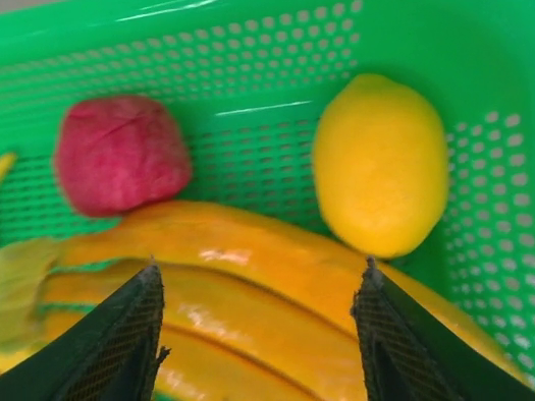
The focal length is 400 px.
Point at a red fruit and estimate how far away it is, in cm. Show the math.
Pixel: (121, 154)
Edge pixels: (56, 171), (180, 133)
Size in pixels = √((180 − 56)² + (171 − 133)²) = 130 px
Actual size ≈ 6.5 cm
Distance from the camera = focal length × actual size / size in pixels = 400 × 6.5 / 130 = 20.0 cm
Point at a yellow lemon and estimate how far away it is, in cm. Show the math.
Pixel: (379, 147)
Edge pixels: (380, 75), (380, 256)
Size in pixels = 256 − 75 = 181 px
Actual size ≈ 8.6 cm
Distance from the camera = focal length × actual size / size in pixels = 400 × 8.6 / 181 = 19.0 cm
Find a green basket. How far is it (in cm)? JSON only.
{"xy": [248, 45], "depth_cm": 18.6}
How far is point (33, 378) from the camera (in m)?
0.056
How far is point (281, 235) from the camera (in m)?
0.200
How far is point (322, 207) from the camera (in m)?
0.194
